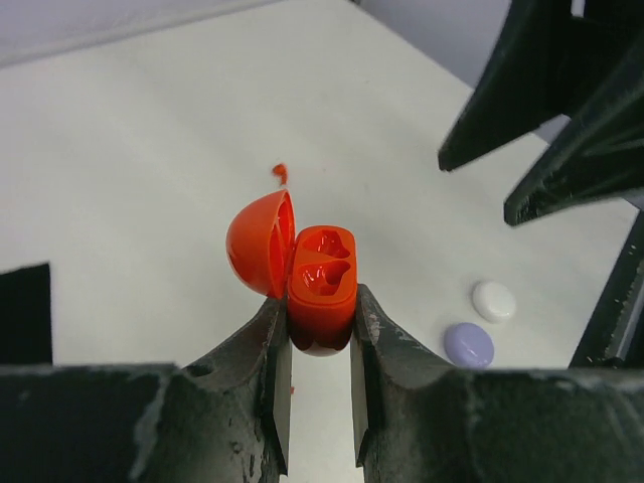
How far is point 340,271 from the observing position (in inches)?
4.82

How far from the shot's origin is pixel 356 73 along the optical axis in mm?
643

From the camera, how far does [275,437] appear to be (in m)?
0.087

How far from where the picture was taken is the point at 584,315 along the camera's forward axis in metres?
0.477

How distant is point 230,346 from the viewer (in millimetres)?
88

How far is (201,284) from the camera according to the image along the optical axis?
373 millimetres

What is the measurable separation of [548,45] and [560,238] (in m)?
0.429

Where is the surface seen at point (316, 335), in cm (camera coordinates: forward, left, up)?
(11.2, 0.3, -2.7)

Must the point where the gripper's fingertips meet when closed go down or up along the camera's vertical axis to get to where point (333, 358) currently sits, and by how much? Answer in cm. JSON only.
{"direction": "down", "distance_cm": 9.1}

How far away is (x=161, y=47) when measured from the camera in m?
0.550

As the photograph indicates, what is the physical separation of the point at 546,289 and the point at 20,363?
541 millimetres

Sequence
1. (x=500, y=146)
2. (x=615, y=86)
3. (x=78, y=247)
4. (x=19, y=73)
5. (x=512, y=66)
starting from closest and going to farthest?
(x=615, y=86)
(x=512, y=66)
(x=500, y=146)
(x=78, y=247)
(x=19, y=73)

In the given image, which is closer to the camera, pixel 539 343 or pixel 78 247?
pixel 78 247

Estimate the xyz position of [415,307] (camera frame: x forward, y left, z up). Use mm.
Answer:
(420, -93, -71)

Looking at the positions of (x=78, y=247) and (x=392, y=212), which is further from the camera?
(x=392, y=212)

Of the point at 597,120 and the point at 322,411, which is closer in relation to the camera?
the point at 597,120

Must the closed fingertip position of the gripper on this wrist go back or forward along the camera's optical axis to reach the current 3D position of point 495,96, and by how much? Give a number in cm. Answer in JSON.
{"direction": "forward", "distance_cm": 4.4}

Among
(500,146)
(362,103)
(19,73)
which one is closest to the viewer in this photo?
(500,146)

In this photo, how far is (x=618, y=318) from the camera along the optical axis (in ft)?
1.620

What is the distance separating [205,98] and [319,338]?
19.09 inches

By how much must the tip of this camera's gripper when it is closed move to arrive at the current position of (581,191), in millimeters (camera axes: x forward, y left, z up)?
(14, -108, 40)

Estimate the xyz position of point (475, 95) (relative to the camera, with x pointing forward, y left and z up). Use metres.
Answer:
(0.193, -0.073, 0.072)

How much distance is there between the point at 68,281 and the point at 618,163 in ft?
1.307

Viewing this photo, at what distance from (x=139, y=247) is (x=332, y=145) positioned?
0.277 meters

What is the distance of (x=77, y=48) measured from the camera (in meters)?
0.507

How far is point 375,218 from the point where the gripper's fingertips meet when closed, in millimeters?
336

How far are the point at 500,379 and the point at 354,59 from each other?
709mm
